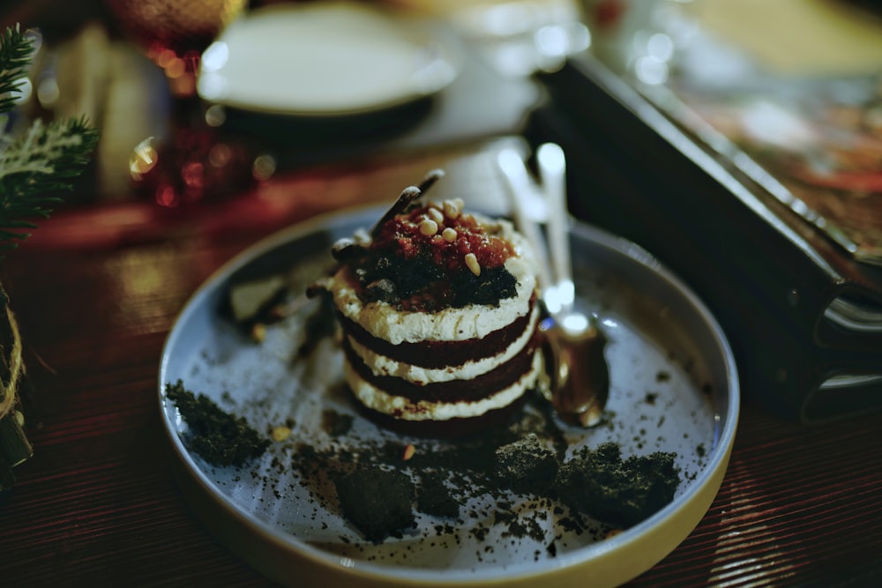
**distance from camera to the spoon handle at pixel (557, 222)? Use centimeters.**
It's roughly 40 cm from the lens.

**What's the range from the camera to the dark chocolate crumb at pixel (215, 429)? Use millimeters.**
Approximately 319 mm.

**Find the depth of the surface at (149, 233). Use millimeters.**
Roughly 432 mm from the viewpoint.

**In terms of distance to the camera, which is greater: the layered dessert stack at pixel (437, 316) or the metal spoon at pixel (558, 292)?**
The metal spoon is farther.

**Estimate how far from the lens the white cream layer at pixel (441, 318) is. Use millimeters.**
The white cream layer at pixel (441, 318) sits about 325 mm away.

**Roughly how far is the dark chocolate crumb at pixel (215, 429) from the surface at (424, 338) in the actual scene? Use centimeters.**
approx 8 cm

